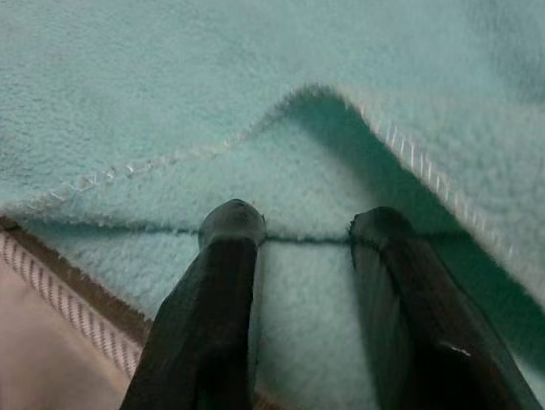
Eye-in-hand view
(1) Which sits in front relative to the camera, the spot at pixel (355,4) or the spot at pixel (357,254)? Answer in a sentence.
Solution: Out of the spot at pixel (355,4) and the spot at pixel (357,254), closest to the camera is the spot at pixel (357,254).
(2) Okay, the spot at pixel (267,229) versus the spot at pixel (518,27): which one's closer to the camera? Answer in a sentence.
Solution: From the camera's viewpoint, the closer of the spot at pixel (267,229) and the spot at pixel (518,27) is the spot at pixel (267,229).
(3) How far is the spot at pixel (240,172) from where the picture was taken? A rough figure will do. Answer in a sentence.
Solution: The range from the camera to the spot at pixel (240,172) is 11 cm.
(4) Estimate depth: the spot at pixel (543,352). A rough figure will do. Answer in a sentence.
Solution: The camera's distance to the spot at pixel (543,352) comes out to 8 cm.
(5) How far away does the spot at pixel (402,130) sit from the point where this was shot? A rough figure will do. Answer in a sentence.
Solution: The image puts the spot at pixel (402,130) at a depth of 8 cm.
